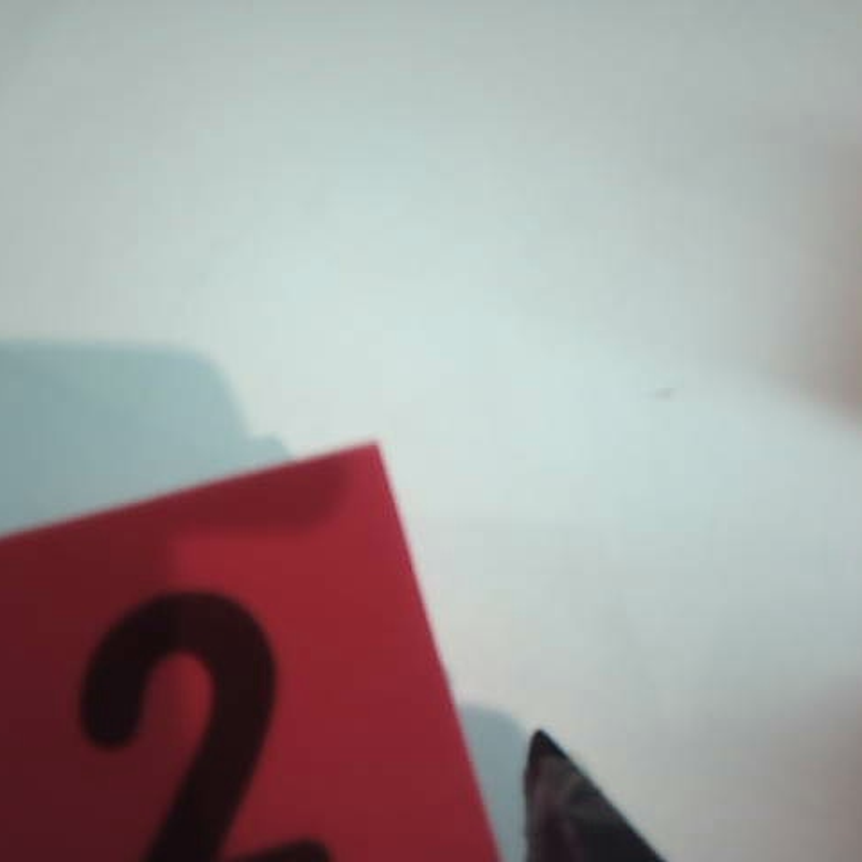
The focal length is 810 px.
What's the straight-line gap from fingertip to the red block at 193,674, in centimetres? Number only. 1.9
